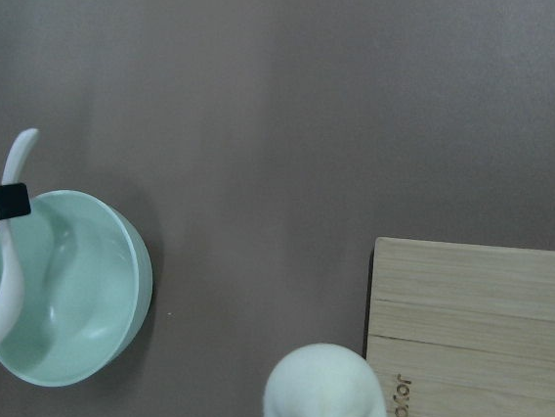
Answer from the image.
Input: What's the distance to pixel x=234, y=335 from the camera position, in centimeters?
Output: 33.4 cm
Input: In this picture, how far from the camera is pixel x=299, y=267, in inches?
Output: 12.9 in
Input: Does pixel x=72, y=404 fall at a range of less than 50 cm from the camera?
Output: Yes
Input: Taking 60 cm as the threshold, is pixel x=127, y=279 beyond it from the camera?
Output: No
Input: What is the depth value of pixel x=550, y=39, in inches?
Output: 11.9 in
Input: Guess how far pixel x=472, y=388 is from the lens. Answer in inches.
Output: 10.9 in
